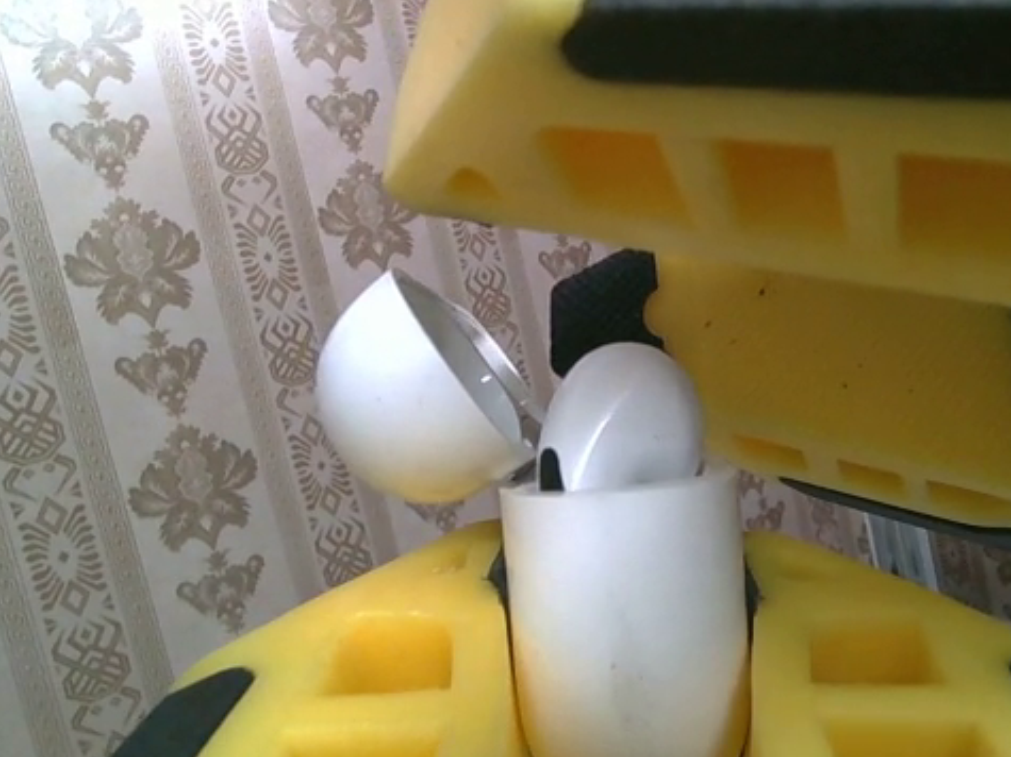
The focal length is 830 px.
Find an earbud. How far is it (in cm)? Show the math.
Pixel: (620, 422)
Edges: (545, 417), (701, 417)
Size in pixels = 701 − 545 = 156 px
Actual size ≈ 1.4 cm
Distance = focal length × actual size ÷ size in pixels = 830 × 1.4 ÷ 156 = 7.4 cm
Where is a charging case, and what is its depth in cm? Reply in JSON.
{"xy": [626, 619], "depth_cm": 6.6}
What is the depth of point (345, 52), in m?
0.549
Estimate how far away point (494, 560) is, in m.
0.082
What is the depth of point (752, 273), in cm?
10.5
